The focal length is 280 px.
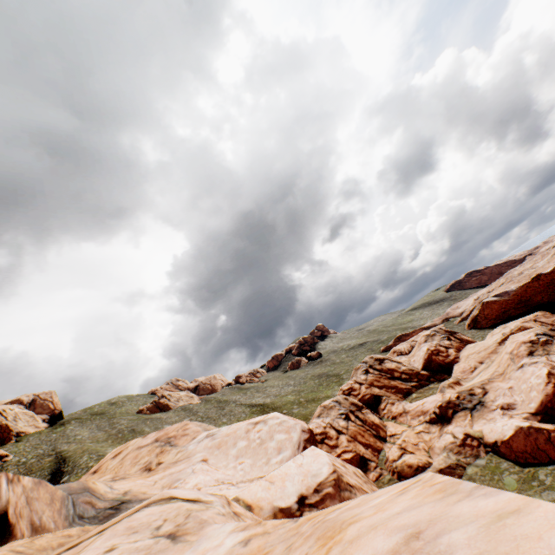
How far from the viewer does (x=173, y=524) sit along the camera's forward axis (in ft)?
20.6

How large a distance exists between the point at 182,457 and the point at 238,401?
62.0 m

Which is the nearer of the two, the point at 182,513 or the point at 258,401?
the point at 182,513

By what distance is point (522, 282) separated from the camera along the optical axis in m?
63.6

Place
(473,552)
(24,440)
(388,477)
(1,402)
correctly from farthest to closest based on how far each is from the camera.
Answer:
(1,402), (24,440), (388,477), (473,552)

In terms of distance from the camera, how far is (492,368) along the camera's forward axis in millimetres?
38094

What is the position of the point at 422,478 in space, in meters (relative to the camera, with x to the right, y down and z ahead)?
(2.00, 2.76, 3.81)

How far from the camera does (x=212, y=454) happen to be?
58.7 ft

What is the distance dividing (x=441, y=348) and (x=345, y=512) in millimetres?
59075

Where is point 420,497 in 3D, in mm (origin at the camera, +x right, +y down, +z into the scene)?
(1535, 2366, 2986)

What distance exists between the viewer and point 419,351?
56.4 m

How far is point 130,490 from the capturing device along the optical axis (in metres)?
14.7

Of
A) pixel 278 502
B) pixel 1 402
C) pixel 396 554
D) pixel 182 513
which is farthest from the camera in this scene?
pixel 1 402

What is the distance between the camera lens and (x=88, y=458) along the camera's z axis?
5169 cm

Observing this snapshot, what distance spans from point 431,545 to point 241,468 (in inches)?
679

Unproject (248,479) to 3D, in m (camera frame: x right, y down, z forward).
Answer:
(-1.42, 9.93, 13.61)

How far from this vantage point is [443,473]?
26.9m

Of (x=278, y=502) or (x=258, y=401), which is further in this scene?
(x=258, y=401)

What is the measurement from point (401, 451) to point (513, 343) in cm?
2036

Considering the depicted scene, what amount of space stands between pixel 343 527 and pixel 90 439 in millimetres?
87028

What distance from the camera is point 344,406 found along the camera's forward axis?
4247cm

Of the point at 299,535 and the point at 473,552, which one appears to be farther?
the point at 299,535

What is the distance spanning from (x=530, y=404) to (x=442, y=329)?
33.5 m
